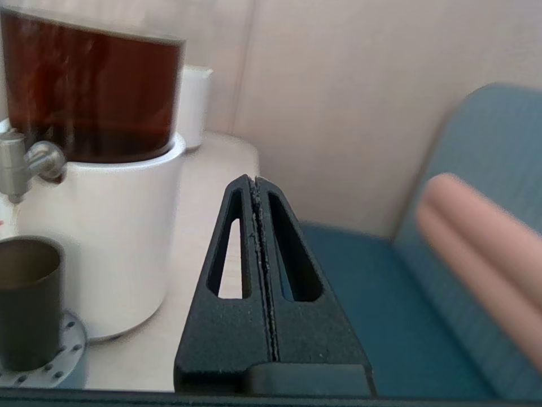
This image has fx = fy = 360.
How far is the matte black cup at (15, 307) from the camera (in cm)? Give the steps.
Actual size ≈ 12.7 cm
Edge pixels: (15, 237), (15, 371)
Size in pixels = 371 - 237 = 134 px
Distance from the camera = focal length * actual size / size in pixels = 360 * 12.7 / 134 = 34.1 cm
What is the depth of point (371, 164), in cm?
134.4
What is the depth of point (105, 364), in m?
0.420
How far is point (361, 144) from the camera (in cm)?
132.2
